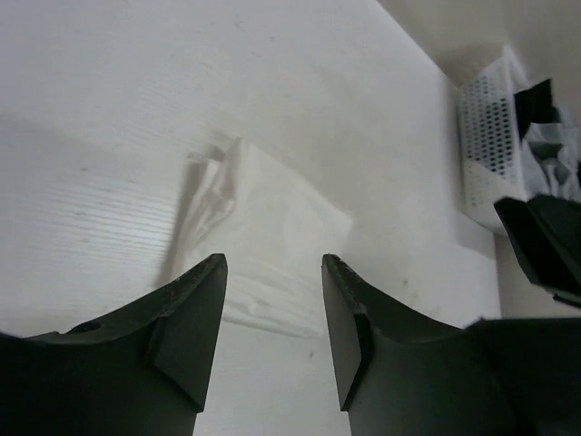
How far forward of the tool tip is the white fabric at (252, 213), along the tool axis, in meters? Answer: About 0.126 m, forward only.
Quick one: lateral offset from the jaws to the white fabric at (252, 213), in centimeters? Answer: About 2.3 cm to the left.
